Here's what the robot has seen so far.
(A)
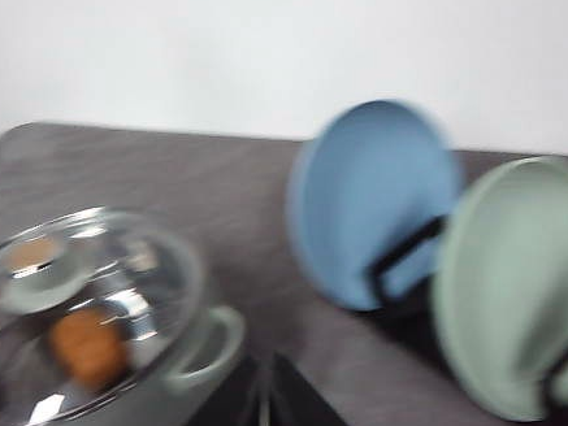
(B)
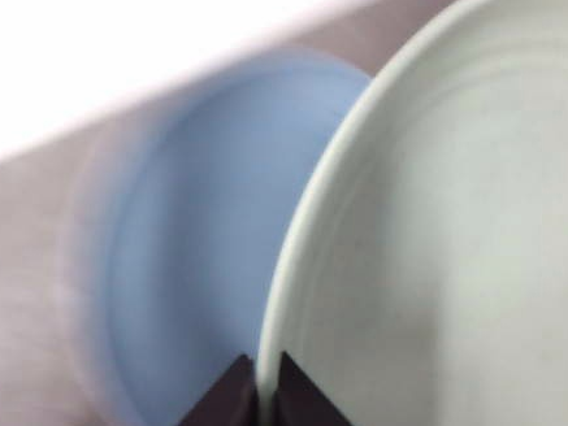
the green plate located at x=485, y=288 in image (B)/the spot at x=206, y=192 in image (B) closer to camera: The green plate located at x=485, y=288 in image (B)
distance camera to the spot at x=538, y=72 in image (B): 16.4 centimetres
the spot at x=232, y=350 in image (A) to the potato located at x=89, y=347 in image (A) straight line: 13.9 centimetres
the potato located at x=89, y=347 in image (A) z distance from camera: 49.0 centimetres
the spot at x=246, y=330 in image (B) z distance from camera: 28.8 centimetres
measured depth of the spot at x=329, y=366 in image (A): 54.9 centimetres
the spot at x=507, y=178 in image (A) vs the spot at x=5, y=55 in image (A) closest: The spot at x=507, y=178 in image (A)
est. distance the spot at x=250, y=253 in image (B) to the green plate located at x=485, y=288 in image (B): 13.7 centimetres
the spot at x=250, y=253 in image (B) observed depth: 28.3 centimetres
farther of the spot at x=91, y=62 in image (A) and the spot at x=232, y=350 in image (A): The spot at x=91, y=62 in image (A)
